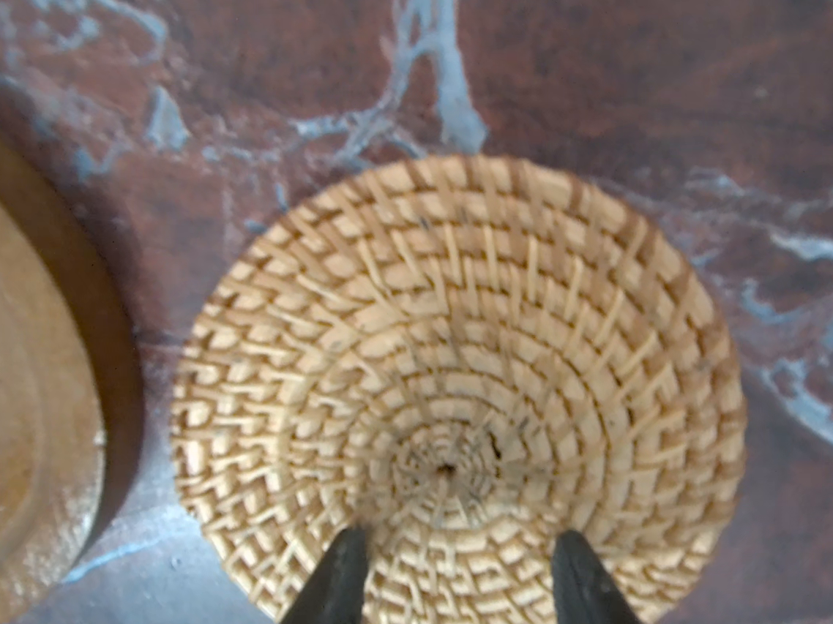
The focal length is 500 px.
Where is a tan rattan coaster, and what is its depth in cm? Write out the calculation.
Location: (458, 371)
Opposite edges: (224, 566), (696, 279)
Apparent size = √((696 - 224)² + (566 - 279)²) = 552 px
True size ≈ 10.2 cm
Depth = focal length × true size / apparent size = 500 × 10.2 / 552 = 9.2 cm
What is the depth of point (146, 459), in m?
0.100
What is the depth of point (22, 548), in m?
0.095
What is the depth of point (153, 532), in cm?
10.5
